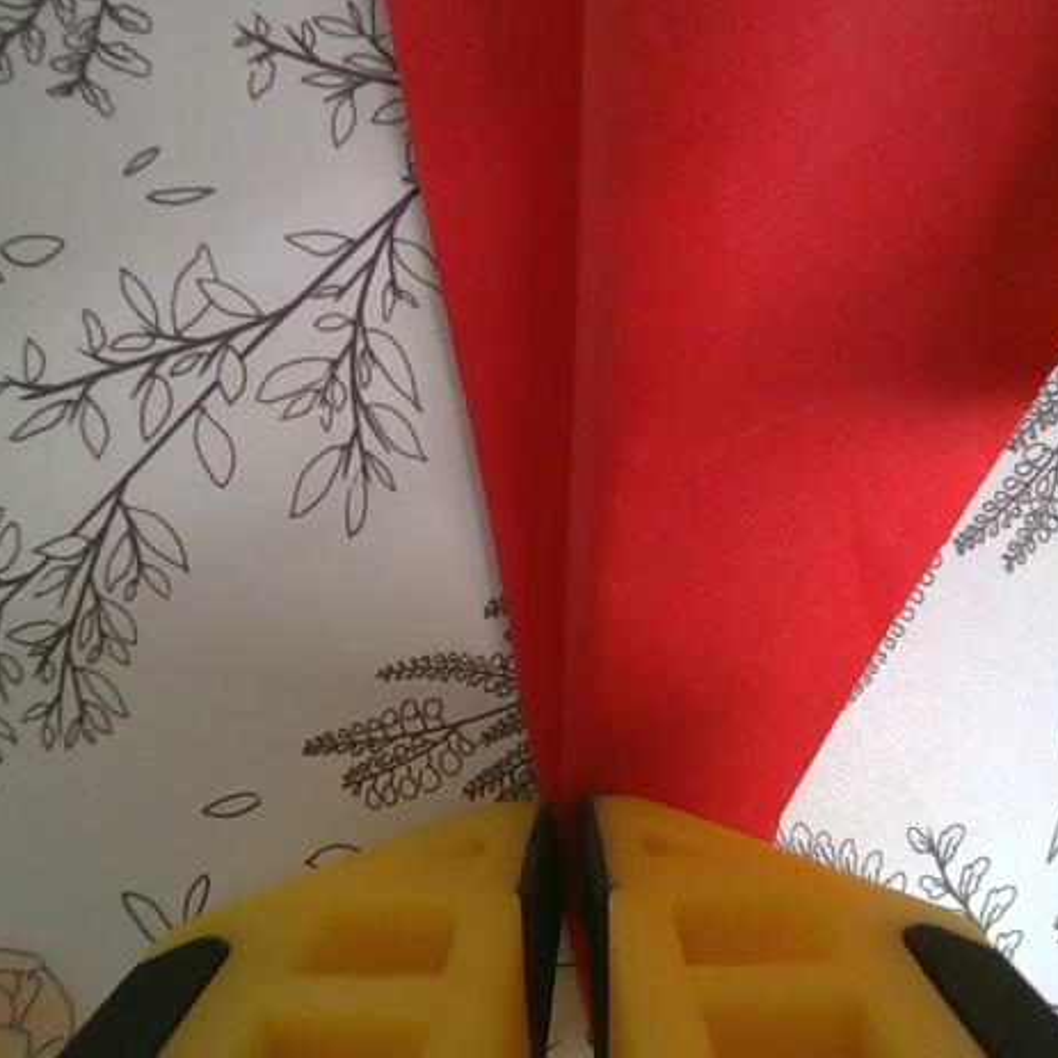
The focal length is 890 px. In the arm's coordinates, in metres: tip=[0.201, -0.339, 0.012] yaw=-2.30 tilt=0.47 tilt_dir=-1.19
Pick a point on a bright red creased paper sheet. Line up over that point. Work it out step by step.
Bright red creased paper sheet: at (780, 225)
Spot straight below the gripper: (564, 836)
Gap right in the image: about 0.023 m
Gap up in the image: about 0.064 m
Image right, in the arm's axes = (cos(yaw), sin(yaw)) = (cos(-2.30), sin(-2.30)) = (-0.666, -0.746)
Image up, in the arm's axes = (-sin(yaw), cos(yaw)) = (0.746, -0.666)
Move = gap right * image right + gap up * image up = 0.023 * (-0.666, -0.746) + 0.064 * (0.746, -0.666) = (0.032, -0.060) m
New position = tip + move = (0.201, -0.339) + (0.032, -0.060) = (0.233, -0.399) m
Length of the move = sqrt(0.032^2 + (-0.060)^2) = 0.068 m
Already lined up (within 0.02 m)? 0.068 >= 0.02, so no
